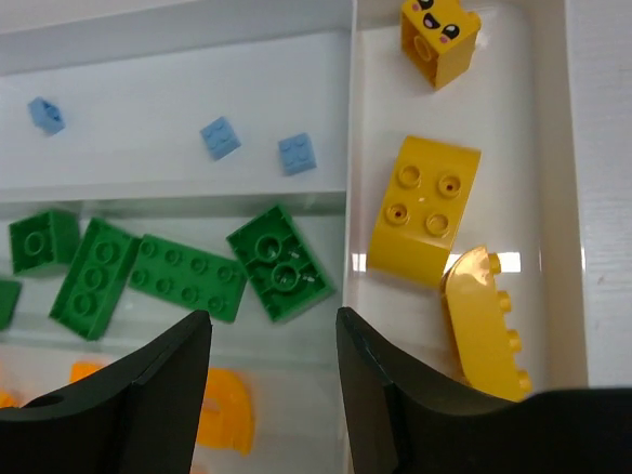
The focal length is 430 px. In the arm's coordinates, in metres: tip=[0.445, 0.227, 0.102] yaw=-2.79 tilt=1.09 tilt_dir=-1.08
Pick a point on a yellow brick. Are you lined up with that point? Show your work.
Yellow brick: pixel (426, 197)
Going straight down, the gripper lands at: (315, 327)
Error right in the picture ≈ 0.056 m
Error up in the picture ≈ 0.048 m
Picture right, in the arm's axes = (cos(yaw), sin(yaw)) = (cos(-2.79), sin(-2.79)) = (-0.939, -0.344)
Picture up, in the arm's axes = (-sin(yaw), cos(yaw)) = (0.344, -0.939)
Move = error right × picture right + error up × picture up = 0.056 × (-0.939, -0.344) + 0.048 × (0.344, -0.939) = (-0.036, -0.064) m
Goal = tip + move = (0.445, 0.227) + (-0.036, -0.064) = (0.409, 0.163) m
Length of the move = √((-0.036)² + (-0.064)²) = 0.073 m
Lined up (within 0.02 m)? 0.073 ≥ 0.02, so no
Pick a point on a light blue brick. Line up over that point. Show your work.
Light blue brick: pixel (45, 116)
Going straight down, the gripper lands at: (315, 327)
Error right in the picture ≈ -0.161 m
Error up in the picture ≈ 0.130 m
Picture right, in the arm's axes = (cos(yaw), sin(yaw)) = (cos(-2.79), sin(-2.79)) = (-0.939, -0.344)
Picture up, in the arm's axes = (-sin(yaw), cos(yaw)) = (0.344, -0.939)
Move = error right × picture right + error up × picture up = -0.161 × (-0.939, -0.344) + 0.130 × (0.344, -0.939) = (0.196, -0.067) m
Goal = tip + move = (0.445, 0.227) + (0.196, -0.067) = (0.641, 0.160) m
Length of the move = √(0.196² + (-0.067)²) = 0.207 m
Lined up to begin with (within 0.02 m)? 0.207 ≥ 0.02, so no
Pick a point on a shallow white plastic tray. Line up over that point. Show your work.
Shallow white plastic tray: pixel (137, 80)
Going straight down, the gripper lands at: (315, 327)
Error right in the picture ≈ -0.107 m
Error up in the picture ≈ 0.153 m
Picture right, in the arm's axes = (cos(yaw), sin(yaw)) = (cos(-2.79), sin(-2.79)) = (-0.939, -0.344)
Picture up, in the arm's axes = (-sin(yaw), cos(yaw)) = (0.344, -0.939)
Move = error right × picture right + error up × picture up = -0.107 × (-0.939, -0.344) + 0.153 × (0.344, -0.939) = (0.153, -0.107) m
Goal = tip + move = (0.445, 0.227) + (0.153, -0.107) = (0.598, 0.120) m
Length of the move = √(0.153² + (-0.107)²) = 0.187 m
Lined up to begin with (within 0.02 m)? 0.187 ≥ 0.02, so no
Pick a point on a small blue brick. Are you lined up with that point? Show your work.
Small blue brick: pixel (222, 141)
Going straight down, the gripper lands at: (315, 327)
Error right in the picture ≈ -0.045 m
Error up in the picture ≈ 0.100 m
Picture right, in the arm's axes = (cos(yaw), sin(yaw)) = (cos(-2.79), sin(-2.79)) = (-0.939, -0.344)
Picture up, in the arm's axes = (-sin(yaw), cos(yaw)) = (0.344, -0.939)
Move = error right × picture right + error up × picture up = -0.045 × (-0.939, -0.344) + 0.100 × (0.344, -0.939) = (0.077, -0.078) m
Goal = tip + move = (0.445, 0.227) + (0.077, -0.078) = (0.522, 0.149) m
Length of the move = √(0.077² + (-0.078)²) = 0.110 m
Lined up (within 0.02 m)? 0.110 ≥ 0.02, so no
